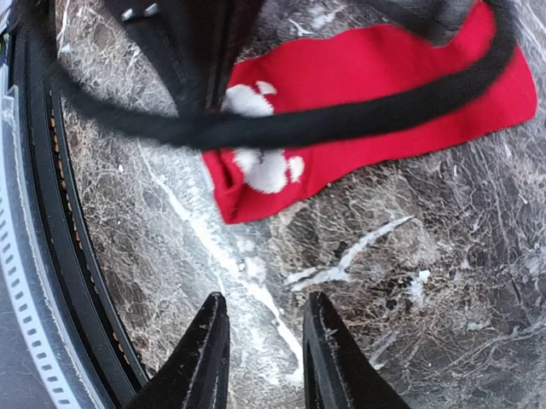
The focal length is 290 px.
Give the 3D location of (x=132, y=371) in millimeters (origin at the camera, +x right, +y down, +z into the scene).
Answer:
(-88, 111, 160)

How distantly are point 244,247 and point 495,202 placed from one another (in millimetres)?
141

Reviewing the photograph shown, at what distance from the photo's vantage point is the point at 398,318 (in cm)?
13.3

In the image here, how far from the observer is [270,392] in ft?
0.467

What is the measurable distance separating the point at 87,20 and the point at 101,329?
253 millimetres

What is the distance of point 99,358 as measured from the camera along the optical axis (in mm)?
165

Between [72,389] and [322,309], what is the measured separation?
0.227 meters

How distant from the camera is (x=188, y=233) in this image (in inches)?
6.17

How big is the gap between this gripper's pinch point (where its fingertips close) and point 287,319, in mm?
71

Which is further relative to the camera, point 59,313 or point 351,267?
point 59,313

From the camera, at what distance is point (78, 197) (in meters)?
0.174

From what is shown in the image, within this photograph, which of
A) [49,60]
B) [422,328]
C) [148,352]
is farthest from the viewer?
[49,60]

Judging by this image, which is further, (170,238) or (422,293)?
(170,238)

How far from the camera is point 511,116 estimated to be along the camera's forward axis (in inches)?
4.83

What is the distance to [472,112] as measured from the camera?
128mm

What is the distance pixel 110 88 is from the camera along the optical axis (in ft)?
0.576

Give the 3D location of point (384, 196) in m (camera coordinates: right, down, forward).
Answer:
(0.060, -0.004, 0.139)

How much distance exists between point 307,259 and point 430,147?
0.087 metres

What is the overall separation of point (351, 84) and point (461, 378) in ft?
0.586

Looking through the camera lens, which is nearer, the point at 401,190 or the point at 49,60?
the point at 401,190

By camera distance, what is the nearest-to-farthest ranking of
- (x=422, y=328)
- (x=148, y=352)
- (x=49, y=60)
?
1. (x=422, y=328)
2. (x=148, y=352)
3. (x=49, y=60)

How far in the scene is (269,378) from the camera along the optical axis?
0.143m

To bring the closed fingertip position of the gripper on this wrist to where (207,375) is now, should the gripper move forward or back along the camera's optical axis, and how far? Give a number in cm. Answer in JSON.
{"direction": "back", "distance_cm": 2.6}

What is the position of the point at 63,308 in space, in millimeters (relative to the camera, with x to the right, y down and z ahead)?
(-148, 76, 172)

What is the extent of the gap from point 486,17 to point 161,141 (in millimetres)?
228

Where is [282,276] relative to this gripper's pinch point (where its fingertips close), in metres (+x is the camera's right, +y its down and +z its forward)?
(0.008, 0.006, 0.065)

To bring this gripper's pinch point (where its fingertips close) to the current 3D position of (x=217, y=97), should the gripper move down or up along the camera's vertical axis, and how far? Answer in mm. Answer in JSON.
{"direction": "up", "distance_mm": 81}
